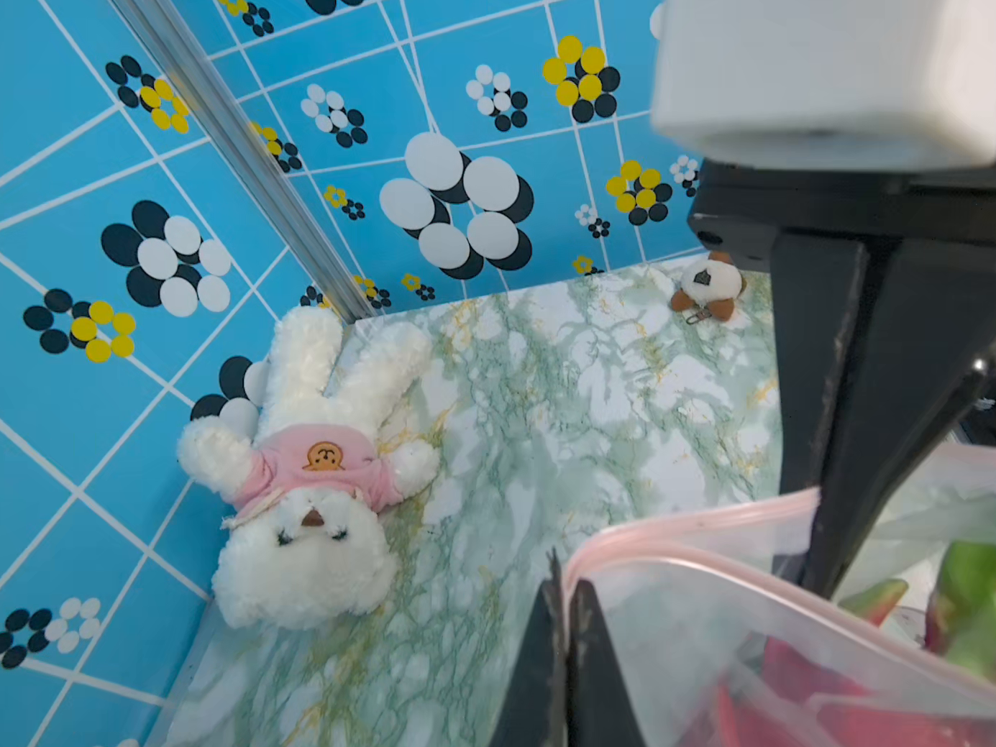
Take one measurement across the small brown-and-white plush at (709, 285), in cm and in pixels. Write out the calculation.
Physical size ≈ 6.8 cm
Edge pixels: (682, 274), (736, 297)
Apparent size = √((736 - 682)² + (297 - 274)²) = 59 px
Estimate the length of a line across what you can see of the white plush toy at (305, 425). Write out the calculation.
Physical size ≈ 30.8 cm
Edge pixels: (298, 307), (319, 622)
Apparent size = √((319 - 298)² + (622 - 307)²) = 316 px
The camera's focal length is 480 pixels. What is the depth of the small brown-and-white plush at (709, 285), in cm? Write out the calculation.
Distance from the camera = focal length · physical size / apparent size = 480 · 6.8 / 59 = 55.3 cm
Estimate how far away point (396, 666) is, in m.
0.404
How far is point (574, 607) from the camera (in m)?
0.083
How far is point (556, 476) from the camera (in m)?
0.490
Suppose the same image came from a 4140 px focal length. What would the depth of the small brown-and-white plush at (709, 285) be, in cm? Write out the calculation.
Distance from the camera = focal length · physical size / apparent size = 4140 · 6.8 / 59 = 477.2 cm
